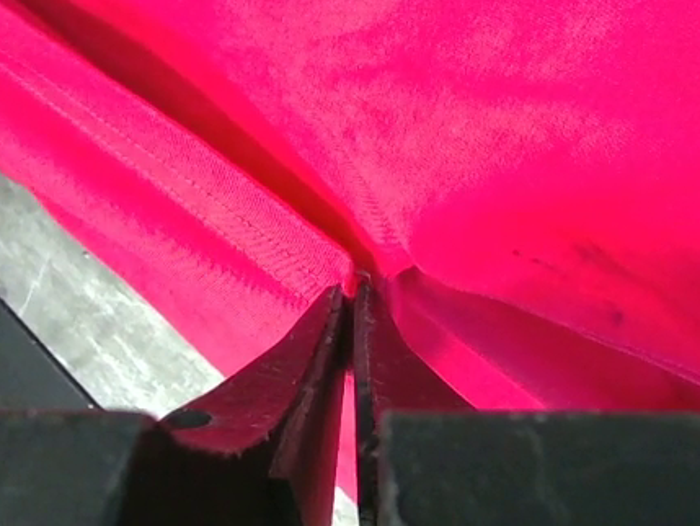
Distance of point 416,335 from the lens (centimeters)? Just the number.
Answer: 15.8
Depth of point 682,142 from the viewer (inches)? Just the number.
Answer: 4.3
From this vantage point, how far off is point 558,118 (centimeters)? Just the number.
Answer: 11.7
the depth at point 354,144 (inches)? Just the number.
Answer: 5.6
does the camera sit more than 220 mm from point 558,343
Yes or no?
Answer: No
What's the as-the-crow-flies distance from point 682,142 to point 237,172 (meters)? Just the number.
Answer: 0.099
